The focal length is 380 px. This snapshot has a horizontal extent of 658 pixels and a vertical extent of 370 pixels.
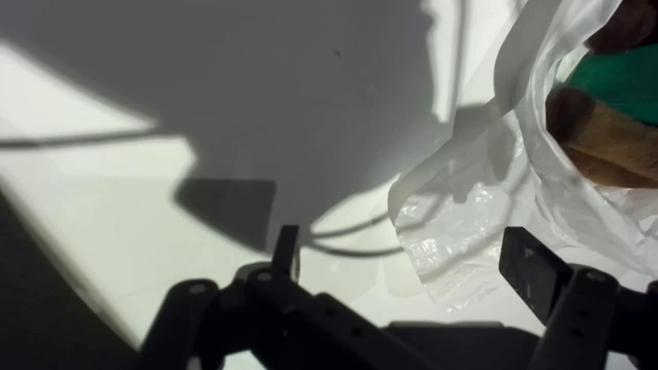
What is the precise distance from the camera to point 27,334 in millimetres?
216

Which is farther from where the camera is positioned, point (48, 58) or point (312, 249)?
point (312, 249)

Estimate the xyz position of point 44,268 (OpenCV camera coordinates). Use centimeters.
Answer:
(-15.1, 4.3, 19.9)

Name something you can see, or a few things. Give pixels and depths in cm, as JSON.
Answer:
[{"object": "white table", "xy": [139, 226], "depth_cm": 20.3}, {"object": "crinkled plastic bag", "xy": [457, 226], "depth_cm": 23.4}, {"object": "green block", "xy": [617, 77], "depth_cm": 19.9}]

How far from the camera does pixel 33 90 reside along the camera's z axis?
16.0cm

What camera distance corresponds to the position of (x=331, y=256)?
0.815 feet

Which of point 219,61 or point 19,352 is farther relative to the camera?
point 19,352

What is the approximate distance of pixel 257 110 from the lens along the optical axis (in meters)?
0.19

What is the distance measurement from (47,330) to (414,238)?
22.3 centimetres

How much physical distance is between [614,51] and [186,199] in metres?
0.24

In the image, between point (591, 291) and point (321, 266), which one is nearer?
point (591, 291)

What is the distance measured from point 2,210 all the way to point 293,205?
0.14 meters

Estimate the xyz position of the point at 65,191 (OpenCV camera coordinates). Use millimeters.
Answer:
(-129, 2, 183)

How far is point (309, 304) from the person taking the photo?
94 mm

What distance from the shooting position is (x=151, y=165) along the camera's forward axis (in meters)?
0.19

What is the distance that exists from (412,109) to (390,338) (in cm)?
15.6

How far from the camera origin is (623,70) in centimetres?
19.8

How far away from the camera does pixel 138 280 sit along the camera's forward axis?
218mm
